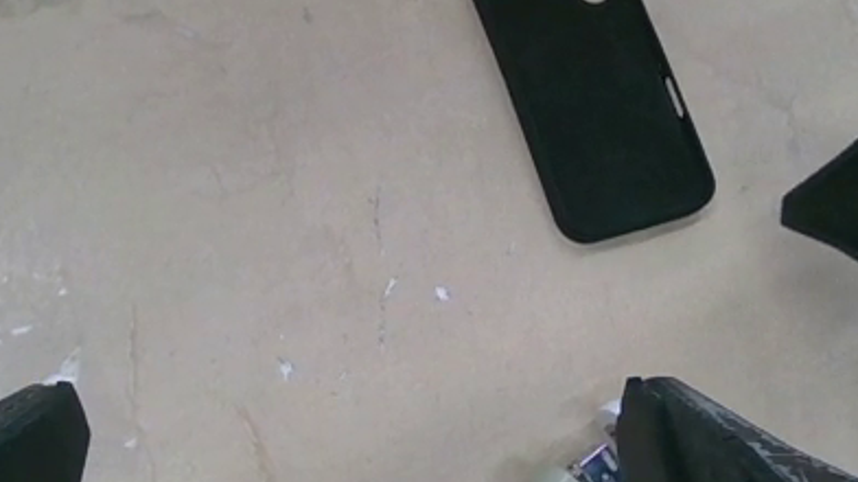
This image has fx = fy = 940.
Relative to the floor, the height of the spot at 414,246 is 0.0cm.
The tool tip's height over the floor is 22.1cm.
